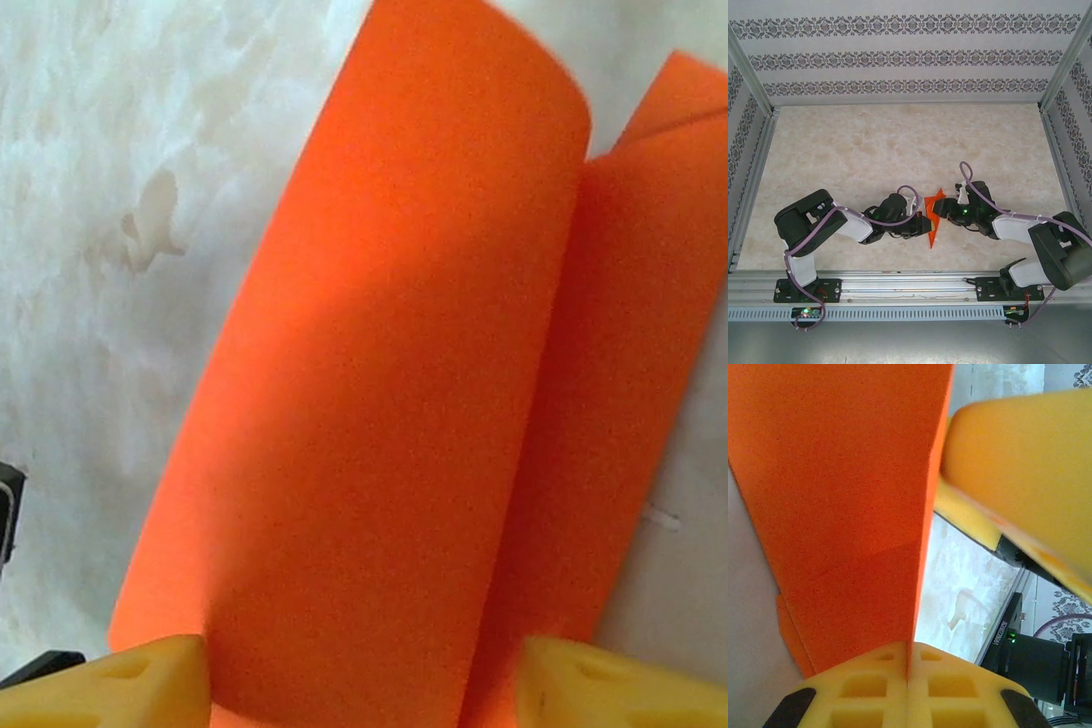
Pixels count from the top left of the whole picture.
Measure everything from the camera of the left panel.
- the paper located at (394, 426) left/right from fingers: right: 0.4 centimeters
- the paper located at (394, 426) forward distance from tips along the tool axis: 0.6 centimeters
